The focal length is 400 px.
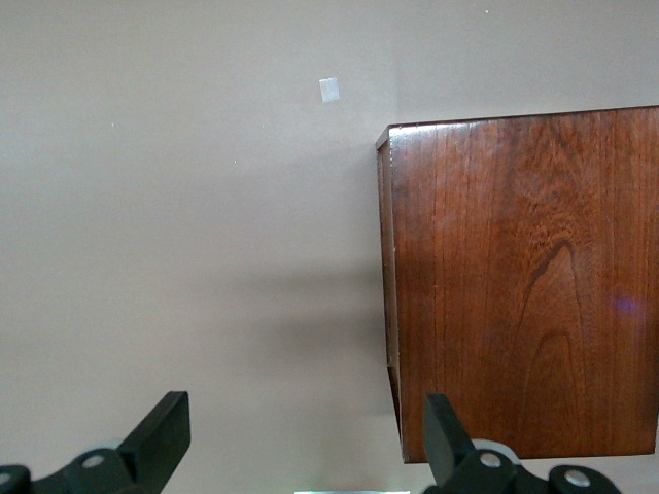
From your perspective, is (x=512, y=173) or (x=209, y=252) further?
(x=209, y=252)

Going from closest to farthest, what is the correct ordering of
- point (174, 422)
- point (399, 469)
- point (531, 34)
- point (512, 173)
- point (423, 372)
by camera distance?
point (174, 422) < point (512, 173) < point (423, 372) < point (531, 34) < point (399, 469)

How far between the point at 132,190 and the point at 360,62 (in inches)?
14.64

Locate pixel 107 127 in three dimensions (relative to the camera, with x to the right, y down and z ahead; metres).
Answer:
(-0.320, -0.177, 0.562)

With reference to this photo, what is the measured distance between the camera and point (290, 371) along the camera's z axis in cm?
62.1

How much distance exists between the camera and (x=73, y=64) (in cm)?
54.8

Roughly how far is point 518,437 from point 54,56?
74.8cm

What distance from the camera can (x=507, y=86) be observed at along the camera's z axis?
534mm

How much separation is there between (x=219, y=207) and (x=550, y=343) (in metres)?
0.45

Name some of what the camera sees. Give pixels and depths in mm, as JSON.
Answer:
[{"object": "table", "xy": [185, 225], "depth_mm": 585}]

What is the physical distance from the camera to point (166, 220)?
584mm

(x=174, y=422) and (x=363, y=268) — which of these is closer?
(x=174, y=422)

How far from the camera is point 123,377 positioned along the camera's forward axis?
2.079 ft

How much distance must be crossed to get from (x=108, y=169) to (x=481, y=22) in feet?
1.82

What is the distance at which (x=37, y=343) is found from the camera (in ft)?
2.06

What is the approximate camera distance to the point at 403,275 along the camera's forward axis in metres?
0.37

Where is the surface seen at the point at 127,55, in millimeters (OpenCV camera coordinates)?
(-282, -270, 543)

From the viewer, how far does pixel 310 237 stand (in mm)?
581
